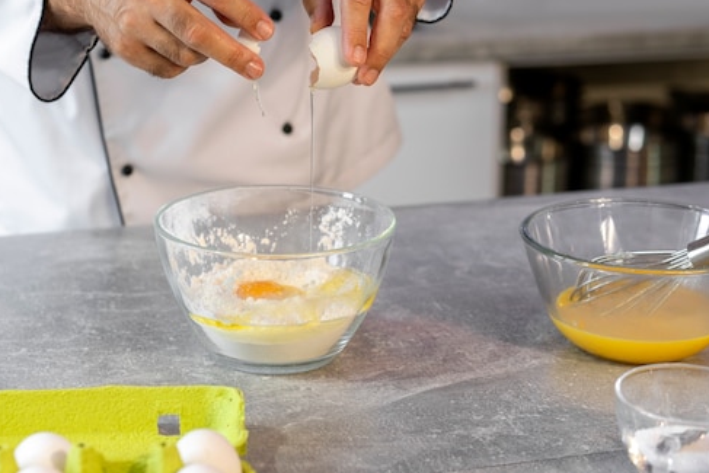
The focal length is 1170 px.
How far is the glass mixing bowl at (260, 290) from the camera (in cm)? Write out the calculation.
Edge pixels: (154, 227), (395, 227)
Real size ≈ 20.9 cm
Size in pixels = 395 − 154 = 241 px
Distance = focal length × real size / size in pixels = 1170 × 20.9 / 241 = 101.5 cm
